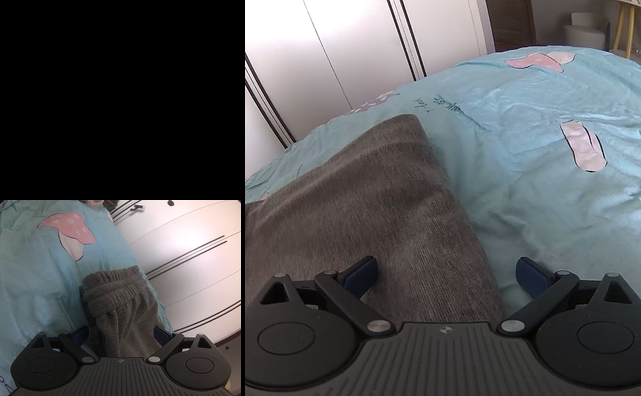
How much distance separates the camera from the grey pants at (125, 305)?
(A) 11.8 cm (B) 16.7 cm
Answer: B
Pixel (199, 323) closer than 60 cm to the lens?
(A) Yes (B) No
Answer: B
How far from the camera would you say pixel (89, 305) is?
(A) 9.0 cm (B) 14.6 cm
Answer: B
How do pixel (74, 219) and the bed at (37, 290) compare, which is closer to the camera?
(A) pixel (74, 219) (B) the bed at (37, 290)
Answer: B
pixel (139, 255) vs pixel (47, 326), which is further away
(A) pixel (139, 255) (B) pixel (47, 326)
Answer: A
